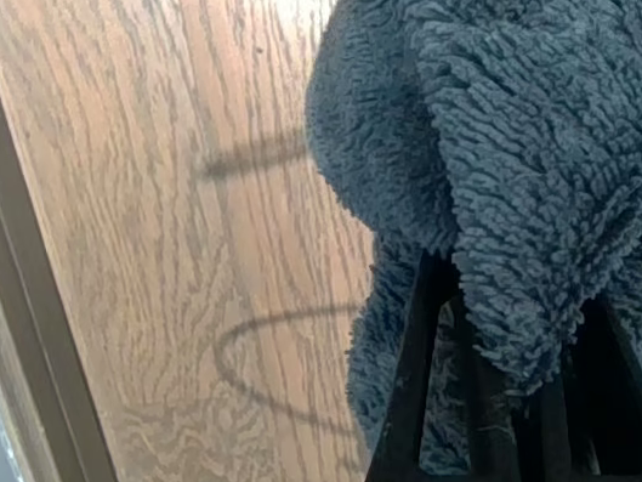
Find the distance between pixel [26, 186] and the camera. I'd estimate 51.9 centimeters.
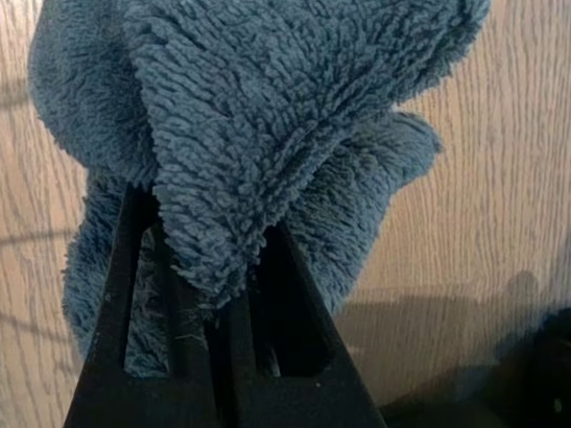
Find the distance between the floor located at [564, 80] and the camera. I'd estimate 51.8 centimeters.
